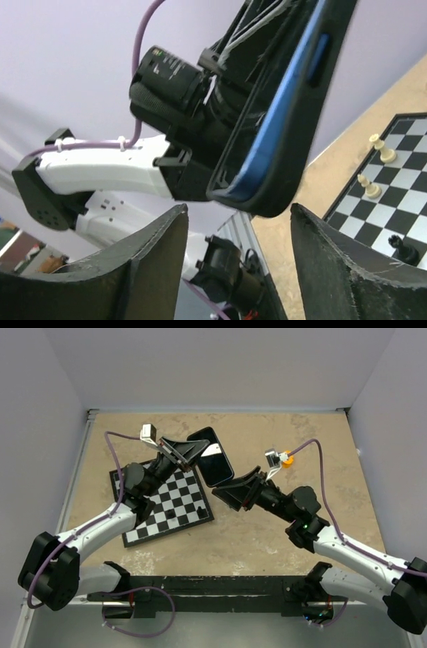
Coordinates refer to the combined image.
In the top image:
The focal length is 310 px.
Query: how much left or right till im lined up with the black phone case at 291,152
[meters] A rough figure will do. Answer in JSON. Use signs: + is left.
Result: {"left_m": -0.02}
